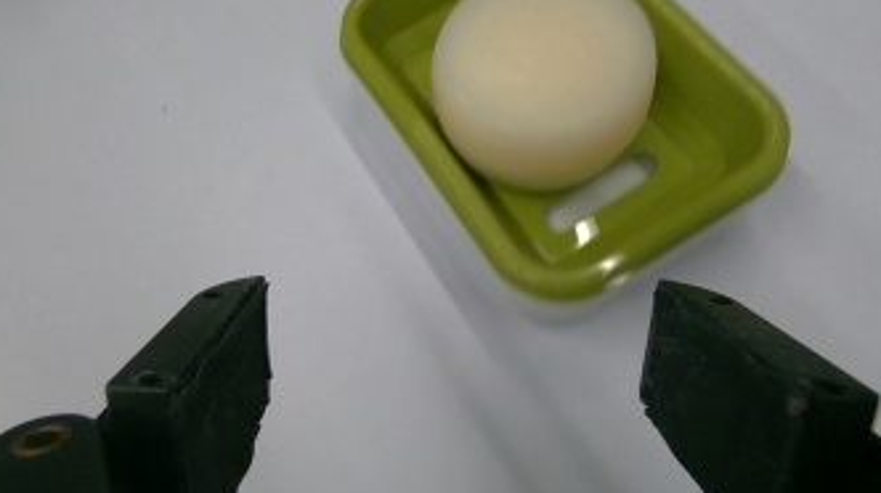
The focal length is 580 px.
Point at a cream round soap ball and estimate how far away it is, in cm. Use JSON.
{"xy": [542, 56], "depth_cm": 16.4}
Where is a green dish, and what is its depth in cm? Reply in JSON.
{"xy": [715, 133], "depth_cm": 18.0}
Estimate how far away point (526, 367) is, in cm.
18.0
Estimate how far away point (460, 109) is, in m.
0.170
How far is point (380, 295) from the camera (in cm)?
19.6
